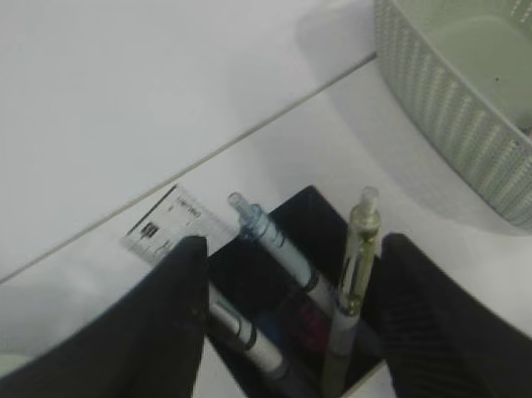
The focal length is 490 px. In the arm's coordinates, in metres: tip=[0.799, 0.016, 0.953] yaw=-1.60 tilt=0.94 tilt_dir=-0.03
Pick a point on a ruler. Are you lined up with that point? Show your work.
Ruler: pixel (177, 217)
Where the gripper would land if lowered straight down: (289, 375)
Error right in the picture ≈ -0.042 m
Error up in the picture ≈ 0.036 m
Picture right, in the arm's axes = (cos(yaw), sin(yaw)) = (cos(-1.60), sin(-1.60)) = (-0.029, -1.000)
Picture up, in the arm's axes = (-sin(yaw), cos(yaw)) = (1.000, -0.029)
Move = error right * picture right + error up * picture up = -0.042 * (-0.029, -1.000) + 0.036 * (1.000, -0.029) = (0.037, 0.041) m
Target = tip + move = (0.799, 0.016) + (0.037, 0.041) = (0.836, 0.057) m
Length of the move = sqrt(0.037^2 + 0.041^2) = 0.055 m
Lined up (within 0.02 m)? 0.055 >= 0.02, so no
